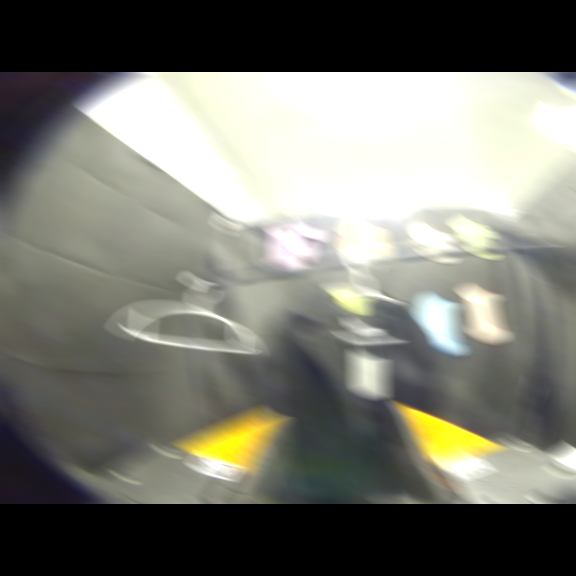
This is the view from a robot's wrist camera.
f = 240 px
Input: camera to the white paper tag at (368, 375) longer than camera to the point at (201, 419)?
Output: no
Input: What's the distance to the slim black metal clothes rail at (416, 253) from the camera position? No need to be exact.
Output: 43 cm
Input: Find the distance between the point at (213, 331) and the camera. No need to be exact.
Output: 118 cm
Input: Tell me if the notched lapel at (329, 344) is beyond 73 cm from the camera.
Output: no
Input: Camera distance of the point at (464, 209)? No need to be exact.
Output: 104 cm
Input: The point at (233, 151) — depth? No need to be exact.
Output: 229 cm
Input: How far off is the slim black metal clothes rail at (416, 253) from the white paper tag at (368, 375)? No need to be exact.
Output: 31 cm
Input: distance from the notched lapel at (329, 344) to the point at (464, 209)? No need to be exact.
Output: 139 cm
